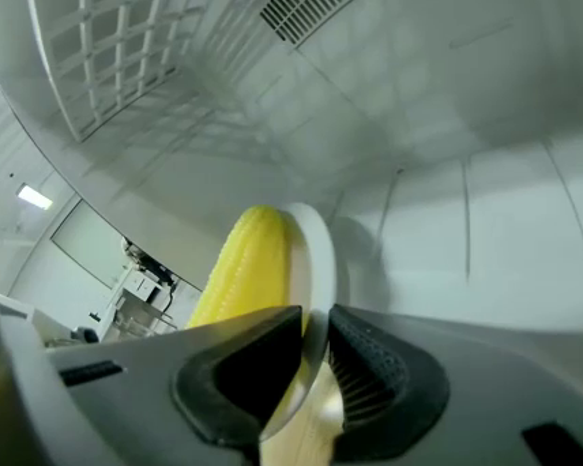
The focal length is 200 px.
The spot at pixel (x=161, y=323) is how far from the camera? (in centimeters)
It's 239.7 centimeters away.

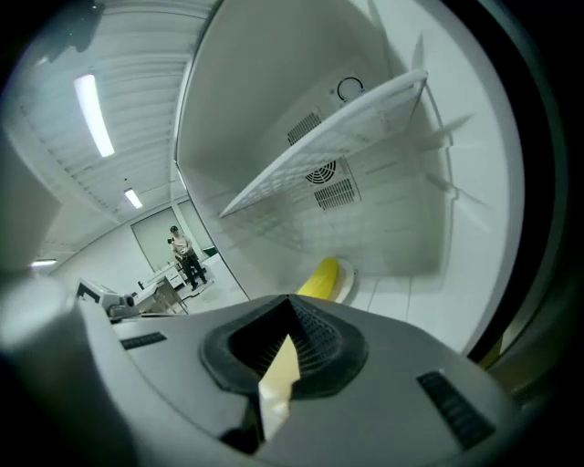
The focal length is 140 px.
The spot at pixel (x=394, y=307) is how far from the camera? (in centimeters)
It's 16.8 centimeters away.

